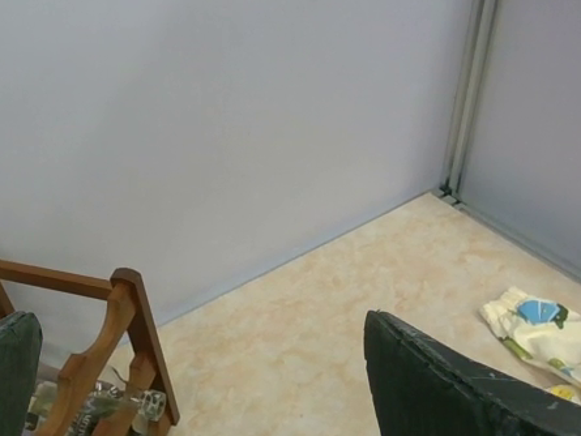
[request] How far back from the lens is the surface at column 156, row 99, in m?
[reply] 0.68 meters
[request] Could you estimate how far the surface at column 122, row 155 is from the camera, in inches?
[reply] 27 inches
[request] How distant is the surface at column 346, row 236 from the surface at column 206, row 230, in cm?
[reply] 28 centimeters
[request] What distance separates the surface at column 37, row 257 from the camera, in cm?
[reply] 67 centimeters
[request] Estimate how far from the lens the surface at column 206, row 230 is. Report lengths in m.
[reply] 0.83 meters
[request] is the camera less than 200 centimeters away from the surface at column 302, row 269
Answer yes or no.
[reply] Yes
